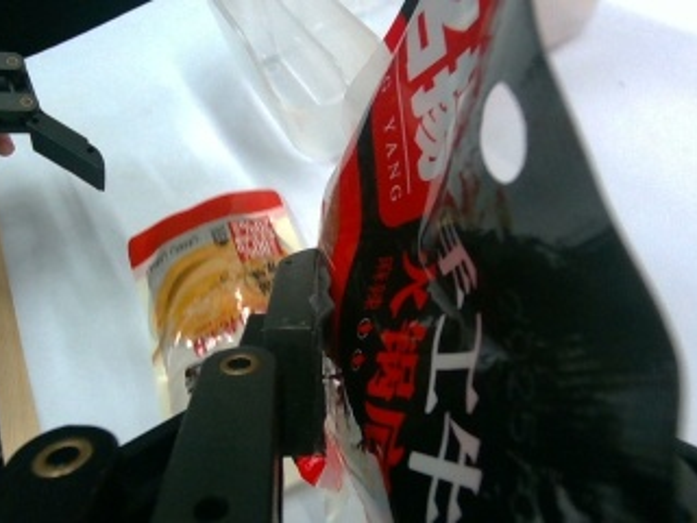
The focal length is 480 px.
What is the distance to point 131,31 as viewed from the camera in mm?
409

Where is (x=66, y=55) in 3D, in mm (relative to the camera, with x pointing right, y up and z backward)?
(-249, 182, -406)

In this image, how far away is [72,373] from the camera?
0.242m

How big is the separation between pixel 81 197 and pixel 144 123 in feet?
0.235

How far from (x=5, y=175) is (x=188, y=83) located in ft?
0.486

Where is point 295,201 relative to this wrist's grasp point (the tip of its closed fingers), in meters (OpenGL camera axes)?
(-0.036, 0.042, -0.165)

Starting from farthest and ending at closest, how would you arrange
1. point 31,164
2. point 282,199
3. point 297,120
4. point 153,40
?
point 153,40, point 31,164, point 282,199, point 297,120

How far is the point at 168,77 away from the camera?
1.189 feet

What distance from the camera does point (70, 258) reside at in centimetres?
28.2

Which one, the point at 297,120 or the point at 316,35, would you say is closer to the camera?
the point at 297,120

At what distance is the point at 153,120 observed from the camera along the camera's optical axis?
33.7 cm

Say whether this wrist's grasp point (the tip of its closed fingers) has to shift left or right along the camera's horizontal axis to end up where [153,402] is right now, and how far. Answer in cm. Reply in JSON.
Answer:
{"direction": "left", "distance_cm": 10.0}

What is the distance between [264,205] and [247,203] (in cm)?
1.0

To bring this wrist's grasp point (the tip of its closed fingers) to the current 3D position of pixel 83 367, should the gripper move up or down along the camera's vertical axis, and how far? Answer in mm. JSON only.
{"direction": "down", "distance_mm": 49}

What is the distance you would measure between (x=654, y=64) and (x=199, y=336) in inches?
12.00

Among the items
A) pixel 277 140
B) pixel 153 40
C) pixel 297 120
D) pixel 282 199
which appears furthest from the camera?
pixel 153 40

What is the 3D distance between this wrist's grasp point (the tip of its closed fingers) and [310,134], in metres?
0.170

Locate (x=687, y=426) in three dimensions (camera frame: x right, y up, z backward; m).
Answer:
(0.131, -0.063, -0.187)

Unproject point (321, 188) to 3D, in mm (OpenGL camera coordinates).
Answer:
(-16, 43, -279)

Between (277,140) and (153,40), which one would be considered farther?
(153,40)

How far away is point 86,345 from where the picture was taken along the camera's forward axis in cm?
24.9

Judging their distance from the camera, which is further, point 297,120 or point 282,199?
point 282,199

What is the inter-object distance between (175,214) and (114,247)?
0.048 m

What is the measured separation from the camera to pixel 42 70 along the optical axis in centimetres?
40.0

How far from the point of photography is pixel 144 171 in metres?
0.312

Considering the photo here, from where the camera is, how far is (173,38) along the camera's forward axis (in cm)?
39.1

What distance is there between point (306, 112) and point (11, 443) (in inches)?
8.75
